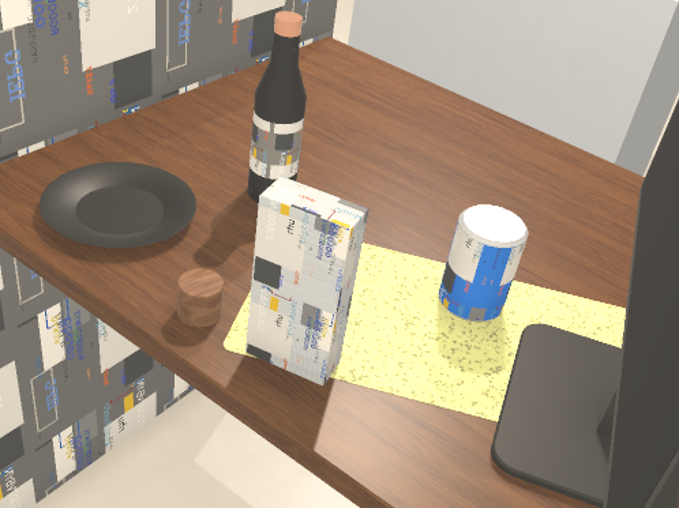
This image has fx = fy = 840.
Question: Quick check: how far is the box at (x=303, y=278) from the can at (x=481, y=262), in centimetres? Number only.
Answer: 21.4

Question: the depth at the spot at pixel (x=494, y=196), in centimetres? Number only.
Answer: 112.7

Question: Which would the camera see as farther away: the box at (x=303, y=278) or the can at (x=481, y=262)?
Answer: can

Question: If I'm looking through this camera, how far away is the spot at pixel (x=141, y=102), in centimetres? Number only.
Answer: 117.9

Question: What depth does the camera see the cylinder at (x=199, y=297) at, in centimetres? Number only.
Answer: 82.3

